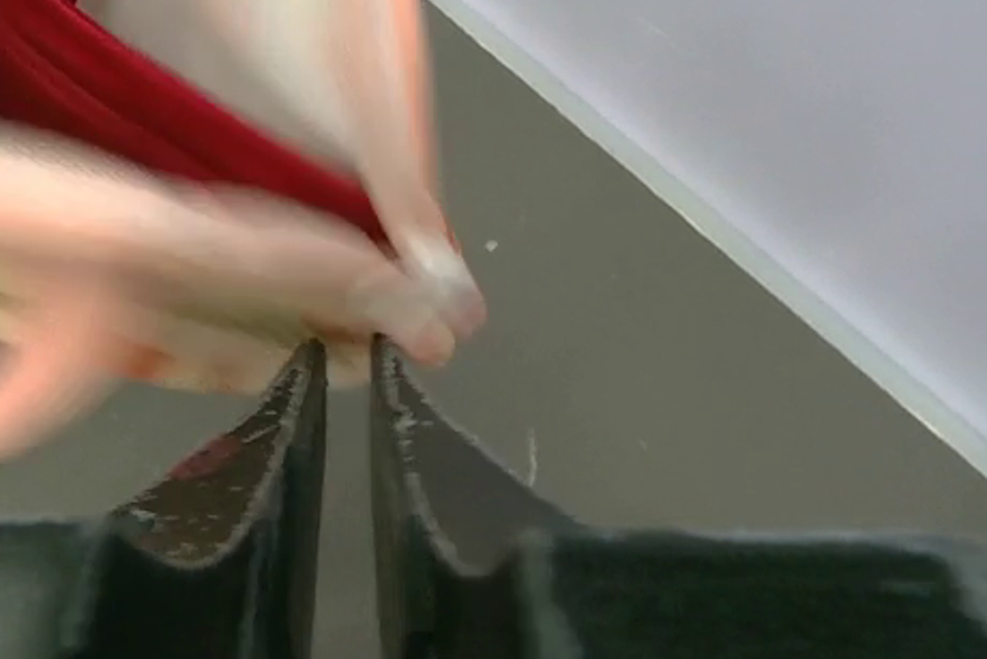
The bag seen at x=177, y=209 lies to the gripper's left.
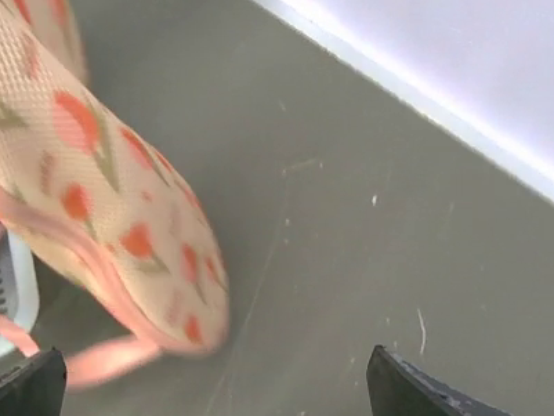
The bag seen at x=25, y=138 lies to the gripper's left.
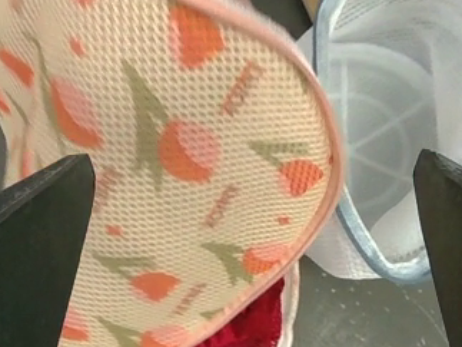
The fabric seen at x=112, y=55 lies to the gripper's left.
